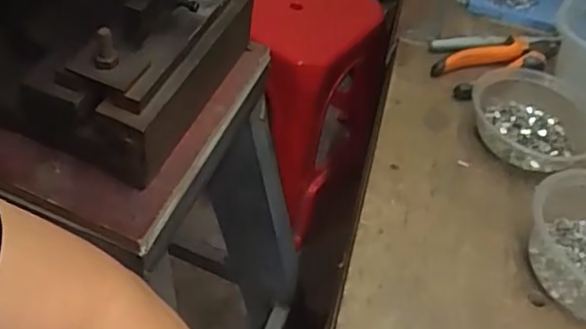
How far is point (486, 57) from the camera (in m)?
0.671
